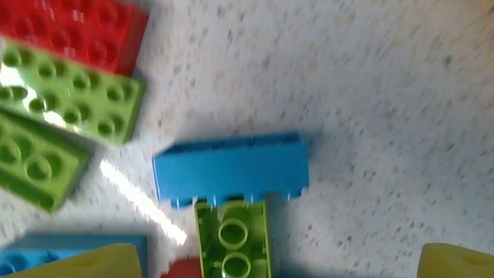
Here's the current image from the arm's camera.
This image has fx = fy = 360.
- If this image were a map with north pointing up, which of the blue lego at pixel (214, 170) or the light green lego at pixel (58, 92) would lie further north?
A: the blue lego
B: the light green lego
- B
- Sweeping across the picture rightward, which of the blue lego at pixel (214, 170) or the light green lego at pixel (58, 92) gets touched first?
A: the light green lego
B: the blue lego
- A
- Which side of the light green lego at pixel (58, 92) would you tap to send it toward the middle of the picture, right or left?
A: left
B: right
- A
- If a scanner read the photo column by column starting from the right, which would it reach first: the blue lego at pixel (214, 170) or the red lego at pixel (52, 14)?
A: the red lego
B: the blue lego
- B
